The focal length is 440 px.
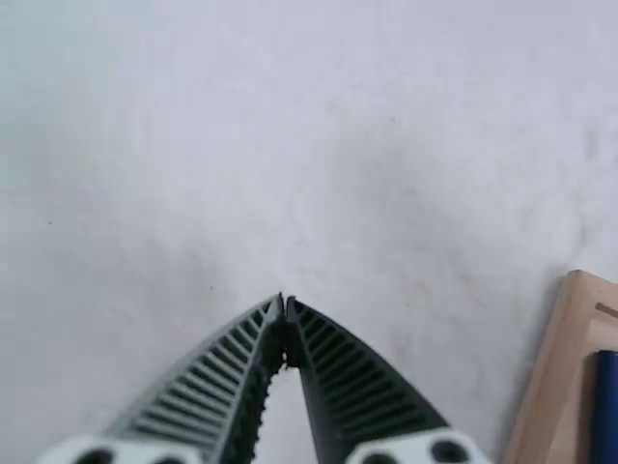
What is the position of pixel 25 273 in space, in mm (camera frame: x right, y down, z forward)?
(-99, 17, 160)

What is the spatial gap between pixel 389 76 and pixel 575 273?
10.0 cm

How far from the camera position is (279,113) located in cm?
17.1

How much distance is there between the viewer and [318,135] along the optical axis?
0.557 feet

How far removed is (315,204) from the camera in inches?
6.50

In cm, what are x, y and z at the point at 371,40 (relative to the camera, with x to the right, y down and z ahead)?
(2.9, -7.4, 17.6)

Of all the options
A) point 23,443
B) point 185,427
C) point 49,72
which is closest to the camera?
point 185,427

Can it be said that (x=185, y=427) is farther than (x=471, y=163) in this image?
No

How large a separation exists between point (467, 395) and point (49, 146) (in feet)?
0.587

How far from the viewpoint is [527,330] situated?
15.8 cm

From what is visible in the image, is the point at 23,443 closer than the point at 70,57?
Yes

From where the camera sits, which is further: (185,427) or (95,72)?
(95,72)

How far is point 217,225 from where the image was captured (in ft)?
0.536

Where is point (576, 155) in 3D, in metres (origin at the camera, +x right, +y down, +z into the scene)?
(0.106, -0.027, 0.168)

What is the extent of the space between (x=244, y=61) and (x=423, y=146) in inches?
3.06

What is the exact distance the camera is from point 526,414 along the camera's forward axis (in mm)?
150

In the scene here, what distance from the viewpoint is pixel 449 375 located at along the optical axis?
0.155 m

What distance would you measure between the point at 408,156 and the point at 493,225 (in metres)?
0.041

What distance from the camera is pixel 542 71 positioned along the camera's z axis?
0.570 feet

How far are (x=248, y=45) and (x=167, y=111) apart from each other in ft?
0.137

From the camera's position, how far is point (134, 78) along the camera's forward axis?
0.570 ft

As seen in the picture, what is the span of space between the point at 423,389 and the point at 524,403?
0.035 meters

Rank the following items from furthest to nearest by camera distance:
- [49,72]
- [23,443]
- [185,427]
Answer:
[49,72] > [23,443] > [185,427]
